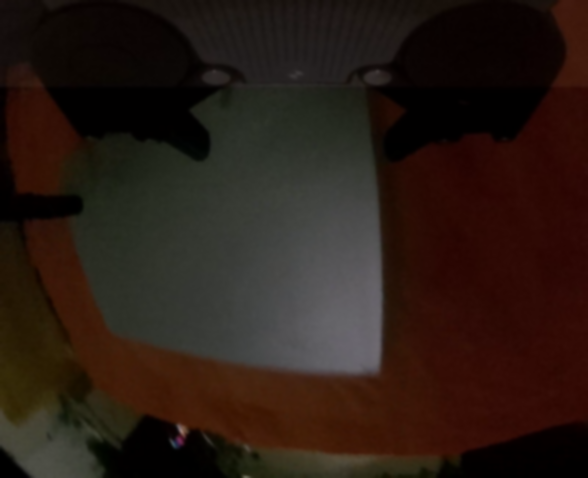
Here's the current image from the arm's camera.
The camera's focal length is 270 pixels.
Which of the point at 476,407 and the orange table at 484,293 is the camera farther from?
point at 476,407

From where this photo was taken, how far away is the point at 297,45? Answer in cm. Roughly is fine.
5

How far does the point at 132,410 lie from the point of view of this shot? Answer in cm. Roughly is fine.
93

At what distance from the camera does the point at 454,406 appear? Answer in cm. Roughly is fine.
38

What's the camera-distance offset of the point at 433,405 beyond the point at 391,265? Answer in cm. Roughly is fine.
7

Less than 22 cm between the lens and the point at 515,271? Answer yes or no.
no

